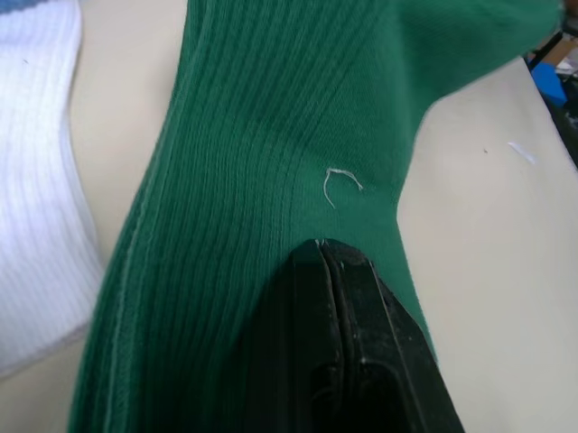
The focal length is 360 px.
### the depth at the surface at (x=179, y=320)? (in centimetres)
7.0

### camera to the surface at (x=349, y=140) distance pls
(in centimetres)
10.8

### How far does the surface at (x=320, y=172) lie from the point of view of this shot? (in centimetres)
10.5

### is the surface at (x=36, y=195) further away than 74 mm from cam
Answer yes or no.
yes

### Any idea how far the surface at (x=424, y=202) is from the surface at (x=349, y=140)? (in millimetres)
40

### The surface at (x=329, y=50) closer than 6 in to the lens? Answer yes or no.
yes

